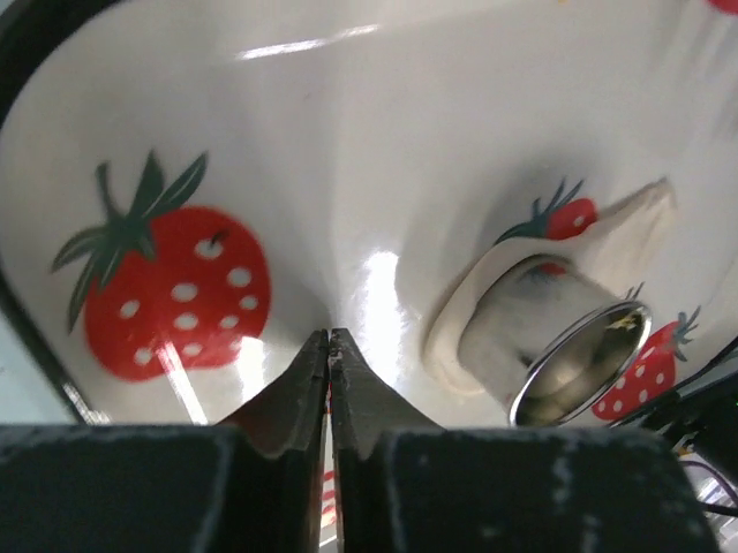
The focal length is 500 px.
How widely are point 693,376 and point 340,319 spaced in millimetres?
318

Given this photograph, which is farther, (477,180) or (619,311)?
(619,311)

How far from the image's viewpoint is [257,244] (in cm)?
11.7

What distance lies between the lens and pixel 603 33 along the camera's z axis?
0.451 feet

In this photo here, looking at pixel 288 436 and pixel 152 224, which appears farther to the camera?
pixel 152 224

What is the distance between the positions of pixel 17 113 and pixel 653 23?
0.160m

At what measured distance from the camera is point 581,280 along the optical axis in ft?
0.574

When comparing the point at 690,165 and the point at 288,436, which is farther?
the point at 690,165

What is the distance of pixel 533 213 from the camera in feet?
0.552

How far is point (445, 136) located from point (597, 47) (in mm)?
51

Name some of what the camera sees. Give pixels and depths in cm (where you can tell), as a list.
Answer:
- steel ring cutter (554, 347)
- dough (635, 230): 20.3 cm

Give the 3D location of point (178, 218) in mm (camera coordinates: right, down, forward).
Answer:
(-40, -12, 102)

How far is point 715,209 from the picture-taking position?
0.237m

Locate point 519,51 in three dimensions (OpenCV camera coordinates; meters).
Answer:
(0.037, -0.056, 0.126)

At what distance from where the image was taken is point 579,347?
0.580 ft

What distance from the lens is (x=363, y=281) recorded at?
144mm

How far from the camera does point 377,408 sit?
86 millimetres

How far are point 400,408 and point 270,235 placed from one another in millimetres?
54
